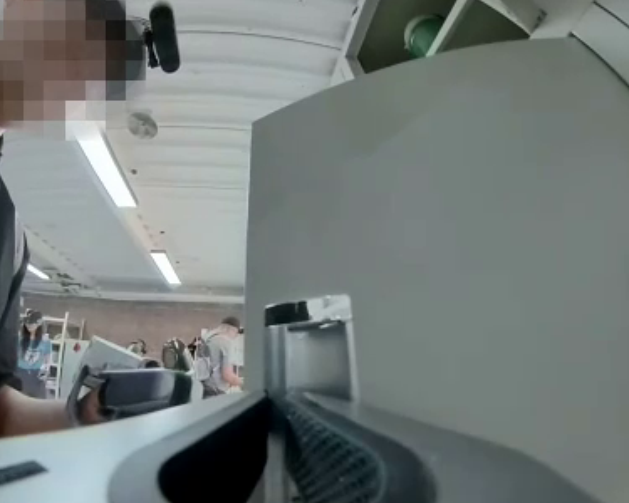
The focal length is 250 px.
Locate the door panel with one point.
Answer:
(497, 264)

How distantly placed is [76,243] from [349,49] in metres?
4.040

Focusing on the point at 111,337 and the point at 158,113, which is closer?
the point at 158,113

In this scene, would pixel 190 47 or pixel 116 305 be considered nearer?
pixel 190 47

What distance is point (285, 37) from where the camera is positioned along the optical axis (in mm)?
1314

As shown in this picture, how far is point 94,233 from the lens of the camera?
2.598 m

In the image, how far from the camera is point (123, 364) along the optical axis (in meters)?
0.203

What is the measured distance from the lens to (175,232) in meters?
3.050

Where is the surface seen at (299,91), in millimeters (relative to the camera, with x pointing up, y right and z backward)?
(1149, -90, -1674)

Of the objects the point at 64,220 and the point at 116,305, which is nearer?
the point at 64,220

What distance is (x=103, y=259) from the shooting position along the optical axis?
3162mm

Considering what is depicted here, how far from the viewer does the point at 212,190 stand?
2476 mm

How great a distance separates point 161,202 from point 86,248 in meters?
1.697

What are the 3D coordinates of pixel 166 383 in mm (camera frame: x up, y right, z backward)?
(-96, -108, -153)

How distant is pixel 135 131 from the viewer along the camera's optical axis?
49.70 inches

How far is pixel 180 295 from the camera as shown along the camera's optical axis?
4.295 meters

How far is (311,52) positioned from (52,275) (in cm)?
542.6

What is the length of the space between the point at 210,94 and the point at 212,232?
6.264ft
